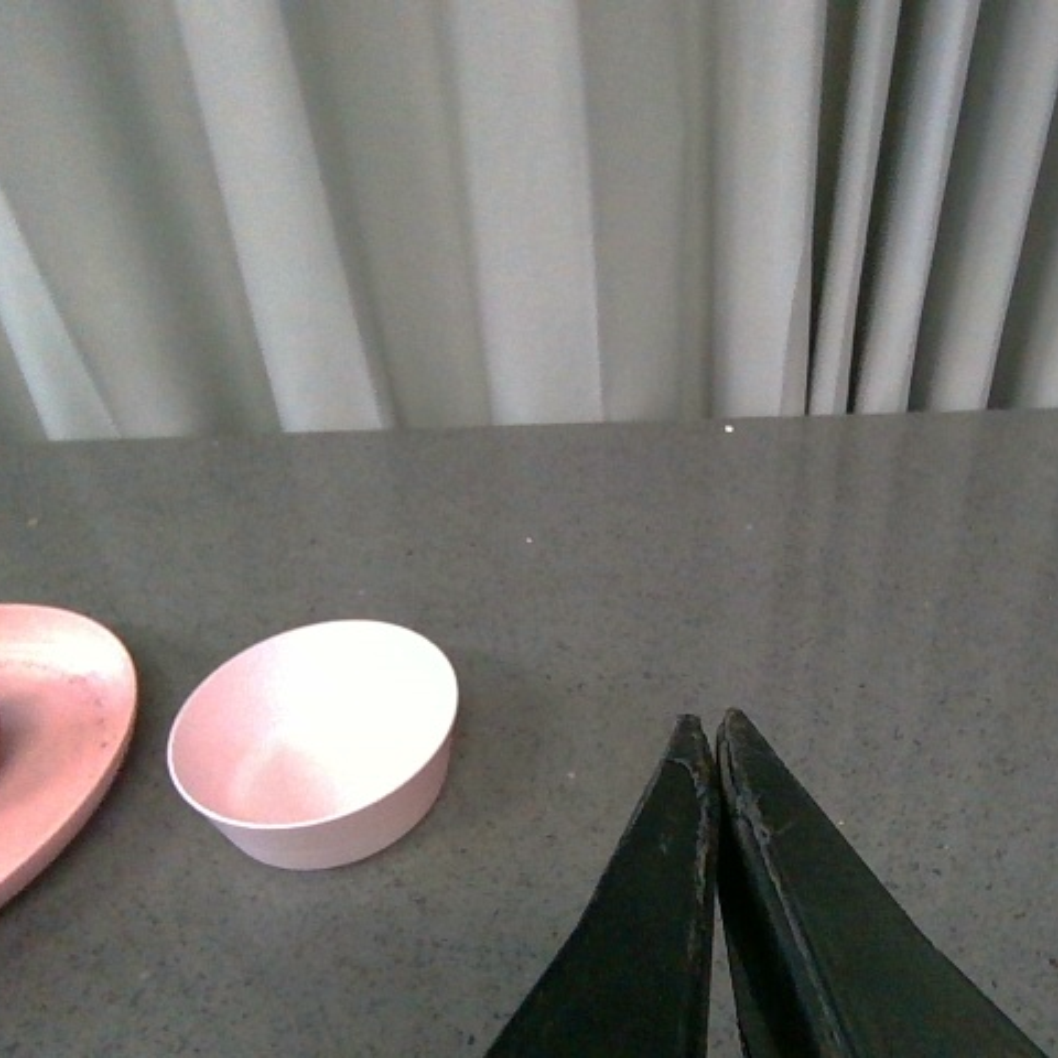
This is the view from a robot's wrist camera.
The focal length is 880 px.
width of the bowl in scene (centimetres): 12
